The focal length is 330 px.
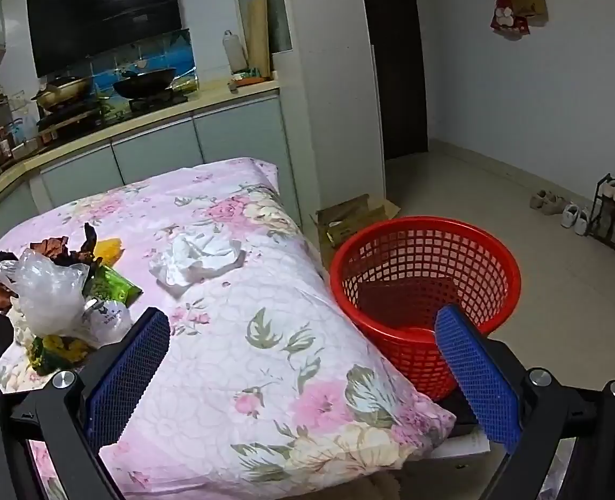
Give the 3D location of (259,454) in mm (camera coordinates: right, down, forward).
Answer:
(-30, 133, 182)

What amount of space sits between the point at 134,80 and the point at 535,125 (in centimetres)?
216.5

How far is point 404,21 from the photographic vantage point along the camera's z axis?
74.24 inches

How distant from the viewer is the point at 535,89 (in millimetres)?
1408

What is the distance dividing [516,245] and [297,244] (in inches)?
53.59

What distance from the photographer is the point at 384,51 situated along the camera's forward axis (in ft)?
6.44

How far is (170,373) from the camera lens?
0.24 metres

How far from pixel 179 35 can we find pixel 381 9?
4.492 ft

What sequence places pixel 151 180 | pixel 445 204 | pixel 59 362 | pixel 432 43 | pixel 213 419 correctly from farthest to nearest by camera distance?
pixel 432 43 → pixel 445 204 → pixel 151 180 → pixel 59 362 → pixel 213 419

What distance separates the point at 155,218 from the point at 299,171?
1.00 m

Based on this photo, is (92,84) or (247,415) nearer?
(247,415)

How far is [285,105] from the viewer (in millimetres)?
1276

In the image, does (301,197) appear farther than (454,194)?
No

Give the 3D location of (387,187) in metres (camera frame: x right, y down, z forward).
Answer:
(0.505, -0.387, 2.010)

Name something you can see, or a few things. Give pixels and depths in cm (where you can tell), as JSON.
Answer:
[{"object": "red mesh basket", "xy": [423, 285]}, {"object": "green wrapper", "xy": [113, 288], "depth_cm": 31.6}, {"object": "cardboard box", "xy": [352, 216], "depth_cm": 132.7}]

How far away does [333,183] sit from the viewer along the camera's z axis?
1.31 meters

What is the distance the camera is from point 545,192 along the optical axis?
150.3 centimetres

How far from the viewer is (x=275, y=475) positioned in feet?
0.57
